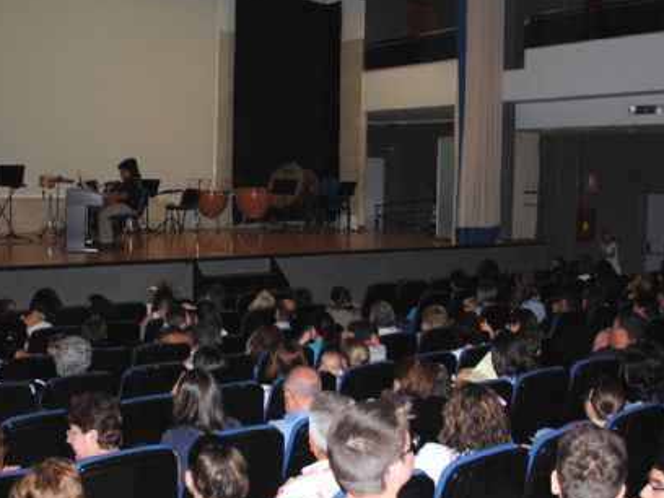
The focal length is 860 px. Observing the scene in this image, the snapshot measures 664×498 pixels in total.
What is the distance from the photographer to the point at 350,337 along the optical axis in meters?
5.63

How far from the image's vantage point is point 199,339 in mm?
5984

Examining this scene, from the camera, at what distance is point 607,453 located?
2.55 meters

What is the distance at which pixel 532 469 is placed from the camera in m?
3.49

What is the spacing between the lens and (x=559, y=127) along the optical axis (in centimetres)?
1417

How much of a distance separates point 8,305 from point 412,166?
40.9ft

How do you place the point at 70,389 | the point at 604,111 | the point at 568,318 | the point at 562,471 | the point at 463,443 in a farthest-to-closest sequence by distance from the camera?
the point at 604,111 → the point at 568,318 → the point at 70,389 → the point at 463,443 → the point at 562,471

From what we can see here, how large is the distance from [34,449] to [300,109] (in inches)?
562

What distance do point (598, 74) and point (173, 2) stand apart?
7915 millimetres

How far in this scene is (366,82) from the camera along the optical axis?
17.4 meters

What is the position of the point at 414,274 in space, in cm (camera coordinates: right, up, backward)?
(122, -37, -1276)

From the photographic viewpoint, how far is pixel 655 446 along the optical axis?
4226 mm

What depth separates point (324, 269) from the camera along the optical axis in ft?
38.7

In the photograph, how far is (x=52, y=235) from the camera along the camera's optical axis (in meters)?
13.6

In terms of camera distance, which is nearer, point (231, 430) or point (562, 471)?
point (562, 471)

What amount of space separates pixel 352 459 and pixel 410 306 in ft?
26.0

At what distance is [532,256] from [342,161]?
5.22m

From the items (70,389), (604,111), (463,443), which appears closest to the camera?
(463,443)

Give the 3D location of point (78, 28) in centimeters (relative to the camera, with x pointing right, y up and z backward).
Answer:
(-443, 386, -1494)

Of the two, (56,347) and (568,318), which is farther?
(568,318)

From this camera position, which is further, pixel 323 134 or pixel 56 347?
pixel 323 134

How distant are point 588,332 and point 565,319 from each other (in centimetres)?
34

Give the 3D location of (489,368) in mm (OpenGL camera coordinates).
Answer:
(985, -750, -5411)
